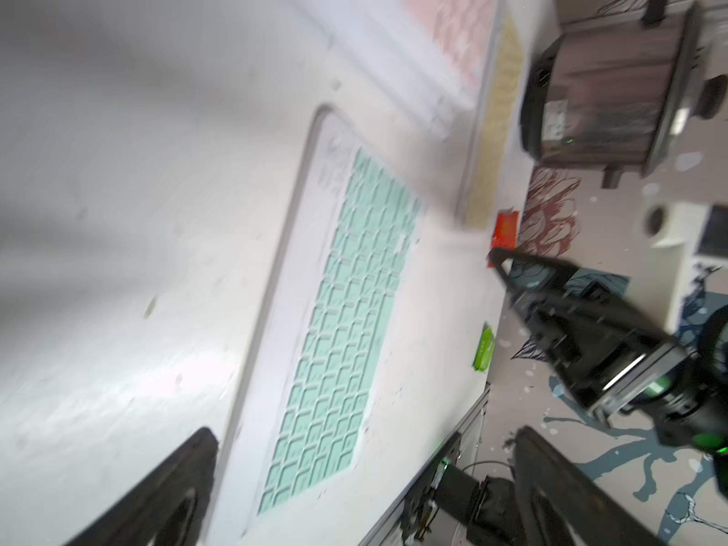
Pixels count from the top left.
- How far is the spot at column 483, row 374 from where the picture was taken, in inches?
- Approx. 26.2 inches
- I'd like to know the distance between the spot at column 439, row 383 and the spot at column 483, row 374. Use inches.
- Approx. 10.9 inches
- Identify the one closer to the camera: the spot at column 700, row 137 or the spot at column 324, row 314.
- The spot at column 324, row 314
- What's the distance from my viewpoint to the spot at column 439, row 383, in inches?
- Approx. 17.4 inches
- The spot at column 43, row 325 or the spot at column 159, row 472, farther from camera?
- The spot at column 43, row 325
